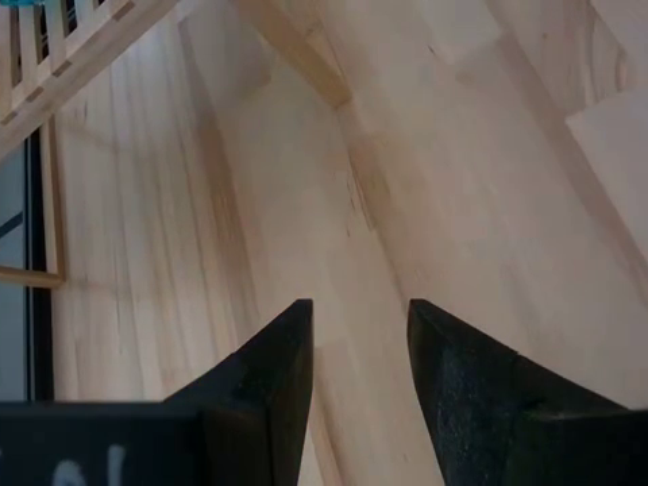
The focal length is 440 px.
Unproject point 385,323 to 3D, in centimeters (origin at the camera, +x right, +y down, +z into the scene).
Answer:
(4.2, 5.5, 29.9)

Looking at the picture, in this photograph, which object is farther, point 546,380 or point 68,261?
point 68,261

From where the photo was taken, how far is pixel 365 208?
32.6 centimetres

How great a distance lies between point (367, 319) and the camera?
306mm

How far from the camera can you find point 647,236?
23.7cm

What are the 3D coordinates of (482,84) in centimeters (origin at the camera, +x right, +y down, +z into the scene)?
(11.1, -11.1, 30.4)

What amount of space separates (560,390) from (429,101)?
290mm

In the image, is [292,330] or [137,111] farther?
[137,111]

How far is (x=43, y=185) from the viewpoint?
548 millimetres

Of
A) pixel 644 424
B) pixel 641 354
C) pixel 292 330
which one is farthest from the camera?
pixel 641 354

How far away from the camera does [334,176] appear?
34.7cm

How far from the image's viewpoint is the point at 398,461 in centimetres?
27.4

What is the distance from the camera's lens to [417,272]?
0.296m

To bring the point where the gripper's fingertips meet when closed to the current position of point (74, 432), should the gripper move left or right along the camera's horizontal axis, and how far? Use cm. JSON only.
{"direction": "left", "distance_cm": 3.1}

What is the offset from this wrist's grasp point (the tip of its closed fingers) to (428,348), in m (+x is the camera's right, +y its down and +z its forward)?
(0.010, 0.002, -0.020)

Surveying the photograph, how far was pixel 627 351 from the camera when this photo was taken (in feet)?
0.754

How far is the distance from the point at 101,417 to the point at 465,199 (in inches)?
11.16

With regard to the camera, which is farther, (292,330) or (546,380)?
(292,330)

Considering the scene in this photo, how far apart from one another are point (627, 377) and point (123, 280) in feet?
1.398

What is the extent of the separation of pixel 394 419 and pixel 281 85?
0.965 ft

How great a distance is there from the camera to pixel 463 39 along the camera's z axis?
31.8 centimetres

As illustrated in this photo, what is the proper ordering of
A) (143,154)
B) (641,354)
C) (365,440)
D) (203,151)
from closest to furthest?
(641,354), (365,440), (203,151), (143,154)

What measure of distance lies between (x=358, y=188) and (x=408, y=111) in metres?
0.068

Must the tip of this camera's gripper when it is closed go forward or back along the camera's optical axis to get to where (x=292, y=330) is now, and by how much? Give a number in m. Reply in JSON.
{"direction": "back", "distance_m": 0.023}

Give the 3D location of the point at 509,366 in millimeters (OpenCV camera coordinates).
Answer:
(30, 20, 70)

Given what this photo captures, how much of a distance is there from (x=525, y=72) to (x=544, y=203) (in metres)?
0.093

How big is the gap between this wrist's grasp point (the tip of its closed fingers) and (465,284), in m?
0.187
